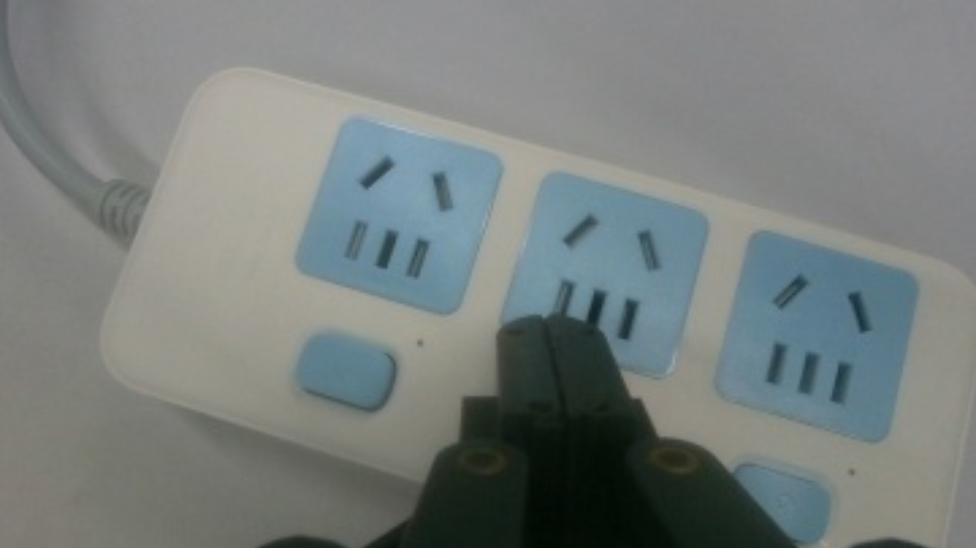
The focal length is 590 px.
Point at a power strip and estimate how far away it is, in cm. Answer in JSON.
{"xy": [364, 229], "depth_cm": 11.6}
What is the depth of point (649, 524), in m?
0.063
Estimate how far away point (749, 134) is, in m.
0.150
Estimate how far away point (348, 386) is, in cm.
11.1
